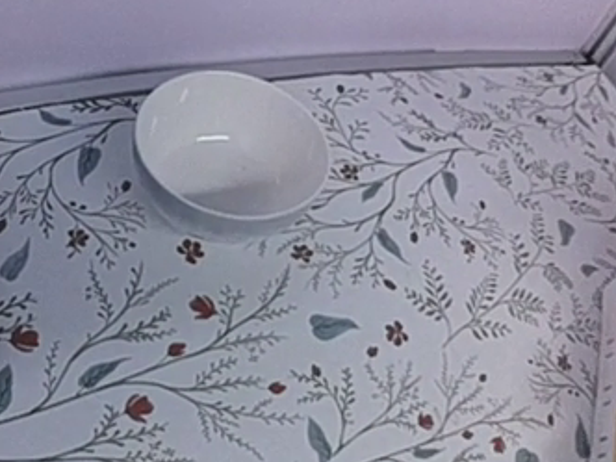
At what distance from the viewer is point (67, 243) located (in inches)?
14.26

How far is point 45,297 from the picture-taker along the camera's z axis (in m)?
0.338

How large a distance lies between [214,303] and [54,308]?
0.311 ft

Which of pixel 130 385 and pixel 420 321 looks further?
pixel 420 321

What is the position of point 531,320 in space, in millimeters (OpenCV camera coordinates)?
(169, 65, 454)

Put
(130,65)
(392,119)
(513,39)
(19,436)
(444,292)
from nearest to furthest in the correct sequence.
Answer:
1. (19,436)
2. (444,292)
3. (130,65)
4. (392,119)
5. (513,39)

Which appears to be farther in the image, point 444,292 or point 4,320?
point 444,292

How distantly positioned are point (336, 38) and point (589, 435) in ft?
1.296

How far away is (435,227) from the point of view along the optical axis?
0.474 meters

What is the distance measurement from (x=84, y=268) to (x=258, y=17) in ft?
0.855

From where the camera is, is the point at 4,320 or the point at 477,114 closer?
the point at 4,320

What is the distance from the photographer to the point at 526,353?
43.4cm

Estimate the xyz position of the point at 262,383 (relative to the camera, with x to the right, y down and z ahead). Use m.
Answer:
(-0.025, 0.087, 0.356)

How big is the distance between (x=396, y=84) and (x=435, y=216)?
146 mm

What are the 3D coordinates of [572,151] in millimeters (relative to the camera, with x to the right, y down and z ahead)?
(269, -80, 605)

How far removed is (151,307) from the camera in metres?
0.359

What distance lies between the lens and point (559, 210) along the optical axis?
1.775 ft

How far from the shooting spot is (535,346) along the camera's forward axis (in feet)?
1.448

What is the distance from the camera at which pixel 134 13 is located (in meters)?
0.436

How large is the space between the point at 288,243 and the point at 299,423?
123 millimetres

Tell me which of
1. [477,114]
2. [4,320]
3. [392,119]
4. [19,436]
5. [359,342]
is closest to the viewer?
[19,436]

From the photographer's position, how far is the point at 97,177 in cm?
39.7

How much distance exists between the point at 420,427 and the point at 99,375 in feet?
0.634
